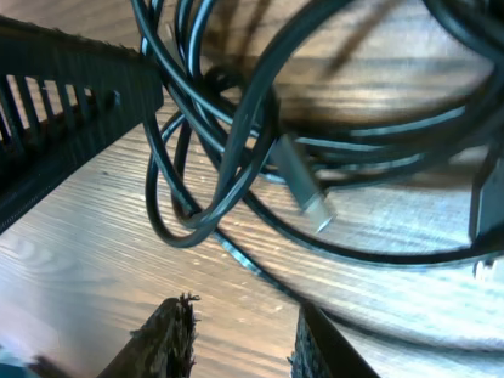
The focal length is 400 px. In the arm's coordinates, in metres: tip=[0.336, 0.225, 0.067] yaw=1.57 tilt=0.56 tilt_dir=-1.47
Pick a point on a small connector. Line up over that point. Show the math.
Small connector: pixel (290, 161)
Where the gripper would land: (349, 193)
Gap right in the image ≈ -0.017 m
Gap up in the image ≈ 0.017 m
Image right, in the arm's axes = (cos(yaw), sin(yaw)) = (cos(1.57), sin(1.57)) = (0.001, 1.000)
Image up, in the arm's axes = (-sin(yaw), cos(yaw)) = (-1.000, 0.001)
Move = gap right * image right + gap up * image up = -0.017 * (0.001, 1.000) + 0.017 * (-1.000, 0.001) = (-0.017, -0.017) m
Target = tip + move = (0.336, 0.225) + (-0.017, -0.017) = (0.319, 0.208) m
Distance to move = sqrt((-0.017)^2 + (-0.017)^2) = 0.024 m
Already lined up (within 0.02 m)? 0.024 >= 0.02, so no
